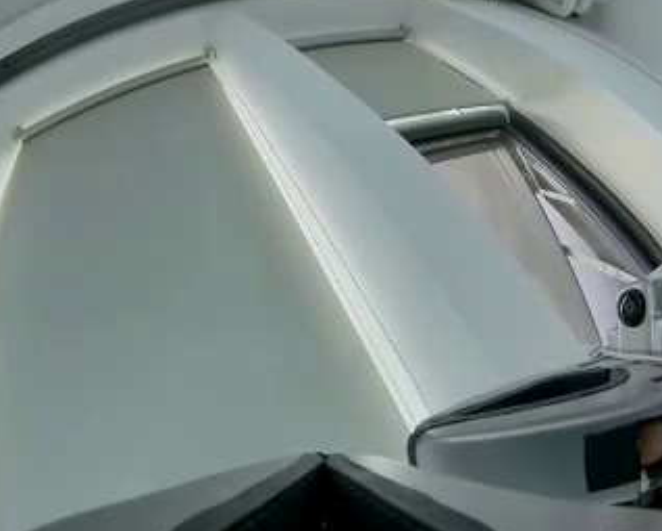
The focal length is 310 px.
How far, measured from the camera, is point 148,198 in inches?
23.96

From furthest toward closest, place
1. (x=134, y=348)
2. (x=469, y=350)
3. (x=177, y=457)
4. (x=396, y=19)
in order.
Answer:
(x=396, y=19) > (x=134, y=348) > (x=177, y=457) > (x=469, y=350)

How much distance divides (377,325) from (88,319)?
1.577ft

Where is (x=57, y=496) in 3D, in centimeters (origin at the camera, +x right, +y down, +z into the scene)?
(-39.9, 32.4, 28.5)

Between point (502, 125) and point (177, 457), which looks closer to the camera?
point (177, 457)

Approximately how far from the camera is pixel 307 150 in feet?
1.546

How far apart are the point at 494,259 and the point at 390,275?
11.2 centimetres

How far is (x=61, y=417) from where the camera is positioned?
35.3 centimetres

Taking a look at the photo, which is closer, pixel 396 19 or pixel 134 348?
pixel 134 348

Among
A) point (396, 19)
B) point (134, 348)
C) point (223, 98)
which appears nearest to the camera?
point (134, 348)

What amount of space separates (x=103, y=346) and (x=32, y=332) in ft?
0.599

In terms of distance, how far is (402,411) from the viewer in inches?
14.90

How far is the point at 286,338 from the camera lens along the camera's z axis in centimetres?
44.0

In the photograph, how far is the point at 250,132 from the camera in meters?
0.722

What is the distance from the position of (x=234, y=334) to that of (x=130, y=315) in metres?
0.190

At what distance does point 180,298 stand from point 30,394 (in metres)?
0.318

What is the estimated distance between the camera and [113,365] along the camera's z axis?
1.333 ft

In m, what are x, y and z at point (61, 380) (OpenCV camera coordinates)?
(-0.438, 0.174, 0.386)

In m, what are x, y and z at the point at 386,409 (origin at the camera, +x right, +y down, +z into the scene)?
(0.074, 0.188, 0.383)

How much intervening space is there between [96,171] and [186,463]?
2.394ft

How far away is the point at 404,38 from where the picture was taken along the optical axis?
1.192m

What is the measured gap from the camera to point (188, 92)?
87.4 centimetres

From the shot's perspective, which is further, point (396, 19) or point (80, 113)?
point (396, 19)
